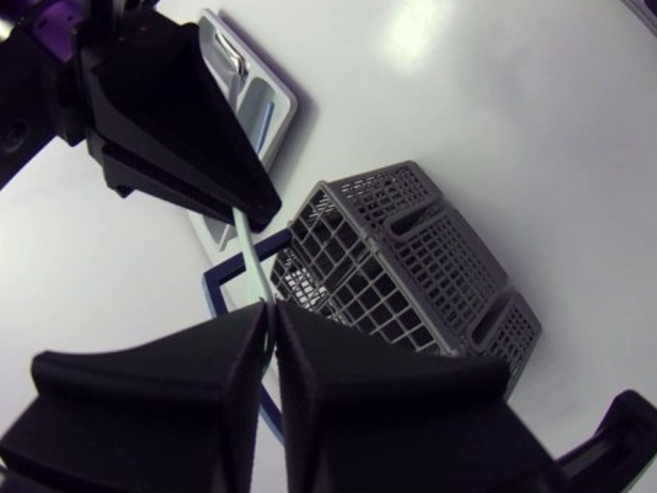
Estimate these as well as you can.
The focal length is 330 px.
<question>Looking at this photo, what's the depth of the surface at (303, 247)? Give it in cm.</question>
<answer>27.1</answer>
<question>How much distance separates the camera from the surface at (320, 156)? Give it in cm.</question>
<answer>39.8</answer>
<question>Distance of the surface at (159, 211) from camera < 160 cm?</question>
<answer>Yep.</answer>
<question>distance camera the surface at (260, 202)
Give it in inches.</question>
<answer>4.7</answer>
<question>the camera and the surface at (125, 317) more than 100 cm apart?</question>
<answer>Nope.</answer>
